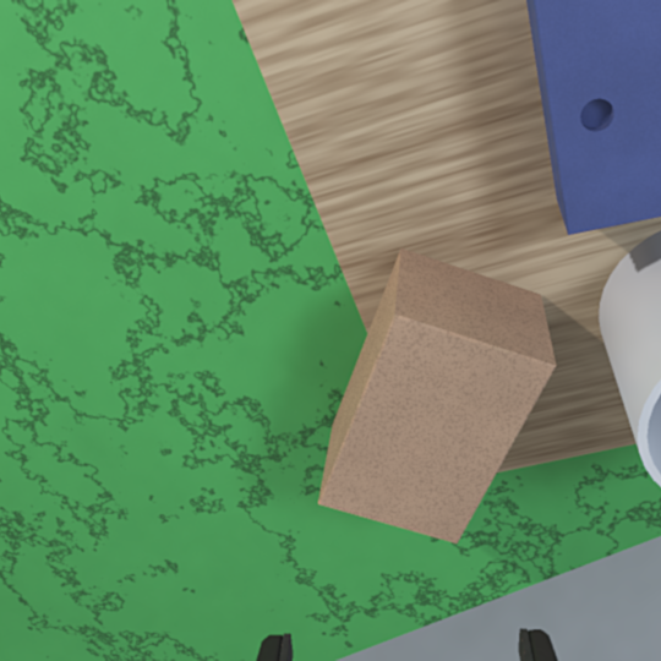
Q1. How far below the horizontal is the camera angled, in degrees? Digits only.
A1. 57

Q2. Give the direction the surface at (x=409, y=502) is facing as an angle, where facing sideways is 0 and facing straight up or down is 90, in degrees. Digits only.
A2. 90

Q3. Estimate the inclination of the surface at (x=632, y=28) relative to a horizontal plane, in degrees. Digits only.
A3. 0

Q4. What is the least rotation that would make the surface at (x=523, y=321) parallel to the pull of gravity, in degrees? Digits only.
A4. 0

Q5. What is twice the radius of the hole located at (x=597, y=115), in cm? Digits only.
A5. 1.0

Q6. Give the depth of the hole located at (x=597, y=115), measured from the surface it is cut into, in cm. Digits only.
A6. 0.4

